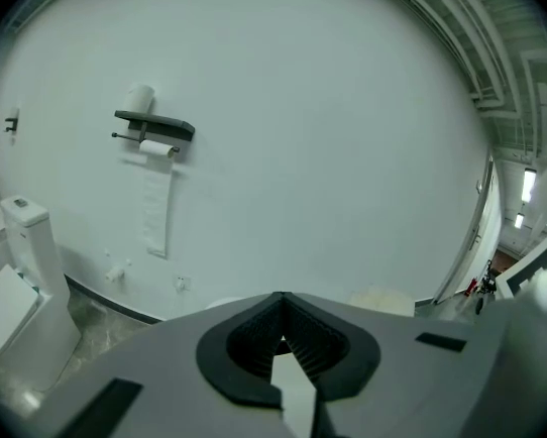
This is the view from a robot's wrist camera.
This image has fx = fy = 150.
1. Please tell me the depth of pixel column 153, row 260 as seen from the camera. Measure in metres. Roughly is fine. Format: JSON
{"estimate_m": 0.56}
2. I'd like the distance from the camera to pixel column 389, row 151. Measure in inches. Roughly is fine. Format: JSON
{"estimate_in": 22}
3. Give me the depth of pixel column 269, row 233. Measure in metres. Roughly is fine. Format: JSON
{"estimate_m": 0.59}
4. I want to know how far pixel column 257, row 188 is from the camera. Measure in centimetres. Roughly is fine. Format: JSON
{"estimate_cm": 53}
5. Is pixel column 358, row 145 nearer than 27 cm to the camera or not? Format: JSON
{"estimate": false}
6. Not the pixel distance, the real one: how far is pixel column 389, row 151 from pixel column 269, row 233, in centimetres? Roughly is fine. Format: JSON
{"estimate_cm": 64}
